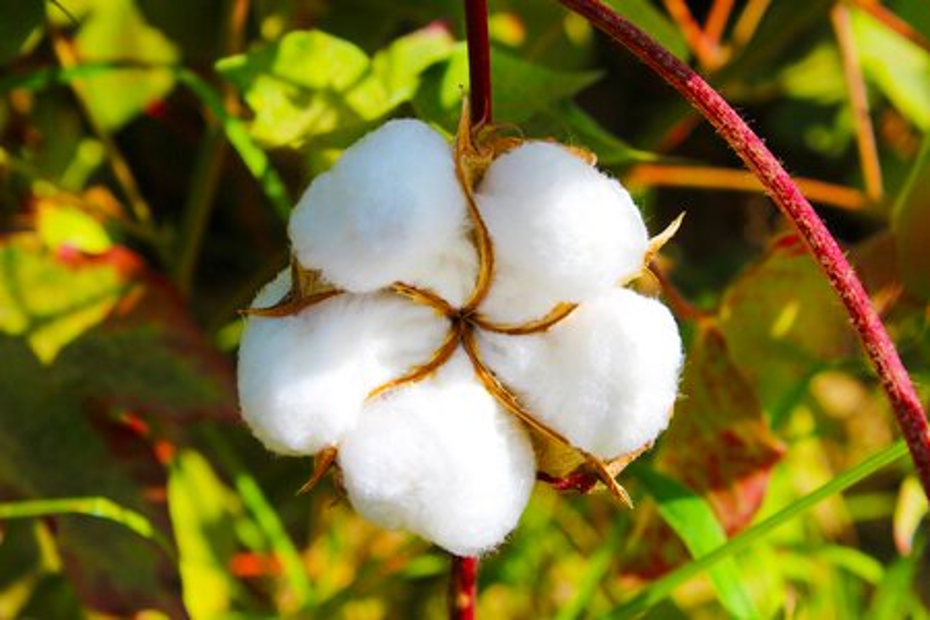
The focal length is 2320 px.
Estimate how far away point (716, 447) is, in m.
0.487
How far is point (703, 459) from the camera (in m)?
0.487
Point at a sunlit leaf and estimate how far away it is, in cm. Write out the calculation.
Location: (327, 81)
Edge pixels: (244, 96), (449, 50)
Apparent span = sqrt((449 - 244)^2 + (96 - 50)^2) = 210 px
True span ≈ 4.0 cm
Distance from the camera = focal length * true span / apparent span = 2320 * 4.0 / 210 = 44.2 cm
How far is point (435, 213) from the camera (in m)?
0.359
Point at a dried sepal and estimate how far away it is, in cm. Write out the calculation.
Location: (534, 420)
Edge pixels: (461, 339), (631, 505)
Apparent span = sqrt((631 - 461)^2 + (505 - 339)^2) = 238 px
True span ≈ 3.8 cm
Distance from the camera = focal length * true span / apparent span = 2320 * 3.8 / 238 = 37.0 cm
